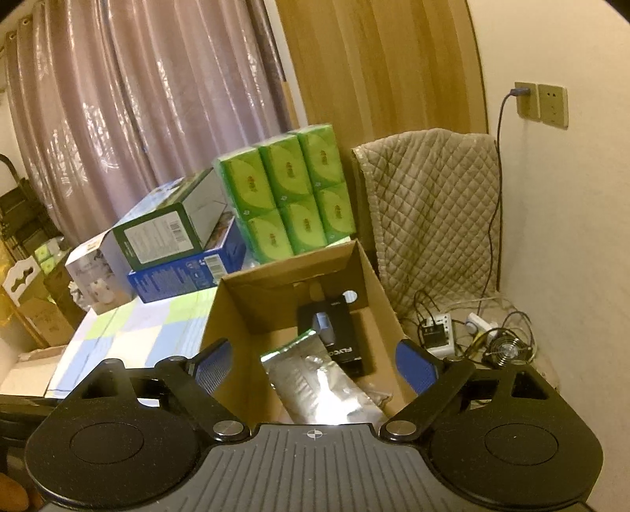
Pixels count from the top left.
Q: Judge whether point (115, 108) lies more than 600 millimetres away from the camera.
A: yes
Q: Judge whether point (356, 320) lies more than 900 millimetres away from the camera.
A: no
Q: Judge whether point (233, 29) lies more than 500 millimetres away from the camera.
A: yes
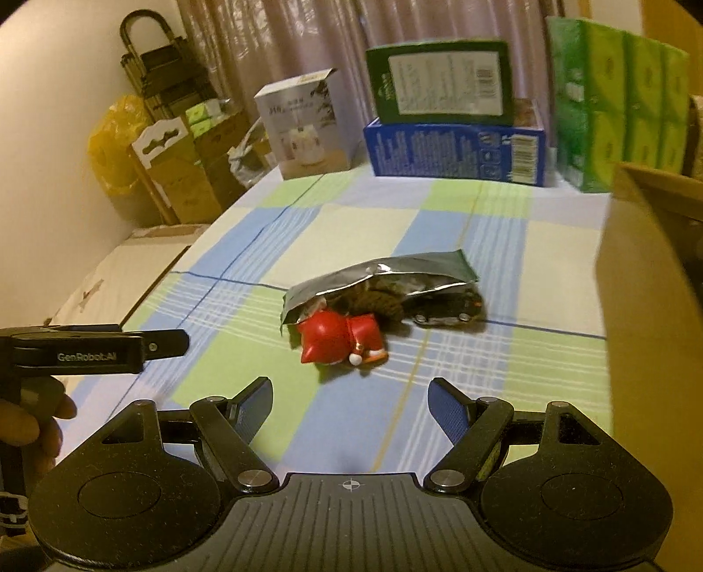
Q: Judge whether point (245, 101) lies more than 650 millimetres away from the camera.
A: yes
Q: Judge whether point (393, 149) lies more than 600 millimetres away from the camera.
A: no
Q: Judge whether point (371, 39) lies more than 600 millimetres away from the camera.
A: yes
